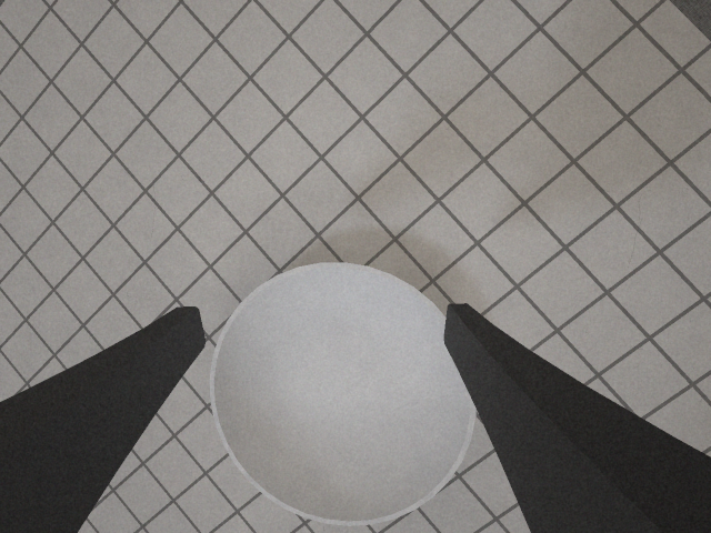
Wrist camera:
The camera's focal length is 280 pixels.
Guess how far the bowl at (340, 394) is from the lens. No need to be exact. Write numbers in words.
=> twenty centimetres
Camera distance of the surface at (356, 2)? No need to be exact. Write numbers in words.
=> eighteen centimetres
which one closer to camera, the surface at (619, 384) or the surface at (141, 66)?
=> the surface at (619, 384)
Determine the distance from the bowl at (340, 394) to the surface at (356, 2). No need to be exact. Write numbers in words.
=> twenty-six centimetres
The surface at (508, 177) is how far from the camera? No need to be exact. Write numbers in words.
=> eighteen centimetres
